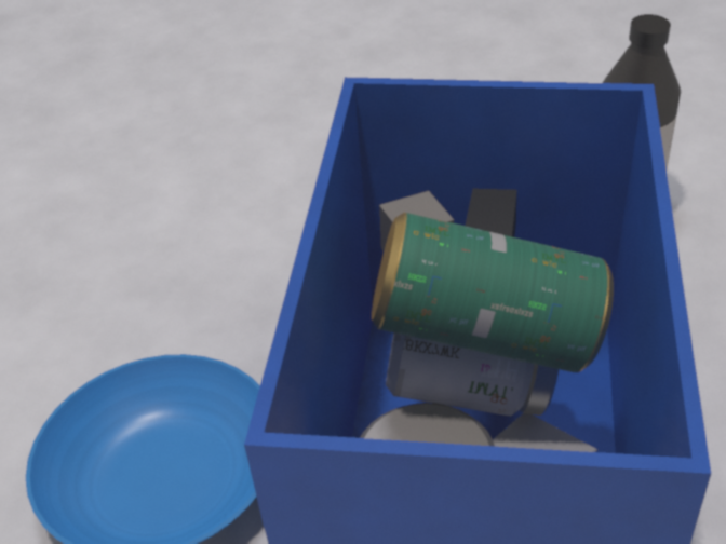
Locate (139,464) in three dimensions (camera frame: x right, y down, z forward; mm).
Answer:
(-156, 135, 697)

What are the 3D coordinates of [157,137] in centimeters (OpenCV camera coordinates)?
(-20.7, -13.5, 99.8)

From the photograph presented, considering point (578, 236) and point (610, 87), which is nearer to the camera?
point (610, 87)

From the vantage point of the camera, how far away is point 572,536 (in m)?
0.450

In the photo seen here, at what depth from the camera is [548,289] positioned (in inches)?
20.21

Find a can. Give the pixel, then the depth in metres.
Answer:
(493, 294), 0.511 metres

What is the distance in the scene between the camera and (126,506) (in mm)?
672

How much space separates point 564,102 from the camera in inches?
24.81

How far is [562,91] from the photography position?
625 millimetres

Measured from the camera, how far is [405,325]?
52.3 cm

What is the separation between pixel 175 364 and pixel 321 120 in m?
0.366

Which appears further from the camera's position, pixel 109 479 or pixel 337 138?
pixel 109 479

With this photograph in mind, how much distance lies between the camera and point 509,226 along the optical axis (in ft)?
1.997

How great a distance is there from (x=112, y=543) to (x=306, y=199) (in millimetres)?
379

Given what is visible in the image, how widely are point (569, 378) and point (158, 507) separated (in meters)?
0.309

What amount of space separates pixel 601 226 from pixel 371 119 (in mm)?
183

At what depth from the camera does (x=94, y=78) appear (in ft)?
3.573

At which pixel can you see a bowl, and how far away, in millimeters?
(146, 454), 703 millimeters
